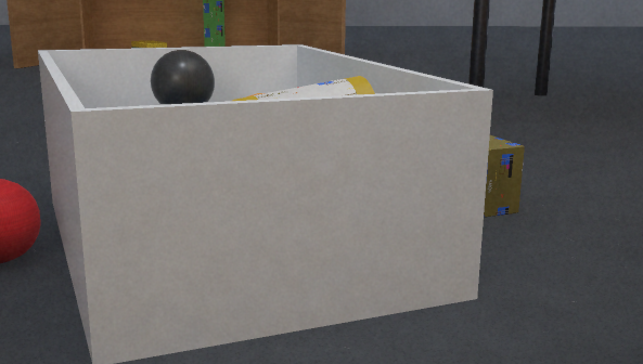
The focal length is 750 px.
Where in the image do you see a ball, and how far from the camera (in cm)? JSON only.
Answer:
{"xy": [182, 78], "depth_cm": 76.6}

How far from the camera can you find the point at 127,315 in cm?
49.4

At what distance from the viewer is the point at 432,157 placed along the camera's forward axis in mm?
554

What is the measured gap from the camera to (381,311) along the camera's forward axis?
57.1cm

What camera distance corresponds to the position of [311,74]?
2.857 ft

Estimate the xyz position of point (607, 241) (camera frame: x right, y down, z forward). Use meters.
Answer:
(0.287, 0.059, 0.744)

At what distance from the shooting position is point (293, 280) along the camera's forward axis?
535 mm

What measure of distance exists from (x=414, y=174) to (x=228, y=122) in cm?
14.8

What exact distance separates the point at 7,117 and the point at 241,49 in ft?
2.20

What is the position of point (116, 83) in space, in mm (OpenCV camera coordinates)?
(-227, -108, 836)

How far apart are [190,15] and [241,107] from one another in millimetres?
2213

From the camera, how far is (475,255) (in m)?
0.59

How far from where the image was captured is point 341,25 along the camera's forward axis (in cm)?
217.5

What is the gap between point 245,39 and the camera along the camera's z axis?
265.7 cm
